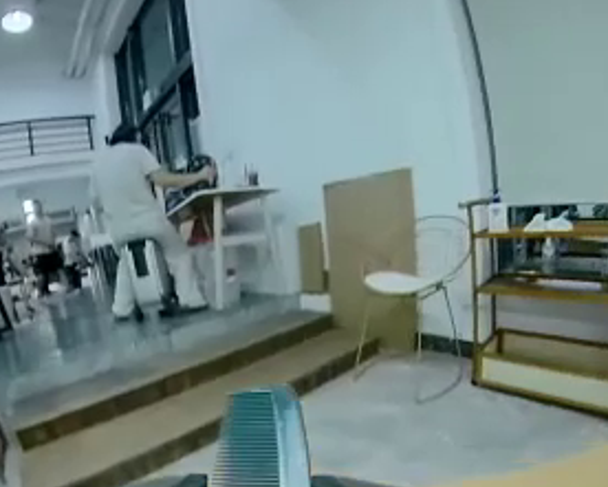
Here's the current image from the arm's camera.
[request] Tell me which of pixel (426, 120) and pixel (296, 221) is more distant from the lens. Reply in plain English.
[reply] Pixel (296, 221) sits farther back.
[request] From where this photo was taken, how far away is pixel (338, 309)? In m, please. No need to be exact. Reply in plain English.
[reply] The depth is 2.1 m.
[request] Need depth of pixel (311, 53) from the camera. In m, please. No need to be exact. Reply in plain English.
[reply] Looks like 2.1 m.
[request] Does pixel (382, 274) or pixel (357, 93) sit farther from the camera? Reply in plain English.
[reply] I'd go with pixel (357, 93).
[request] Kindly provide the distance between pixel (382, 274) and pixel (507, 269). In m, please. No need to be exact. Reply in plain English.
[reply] Around 0.7 m, point to point.
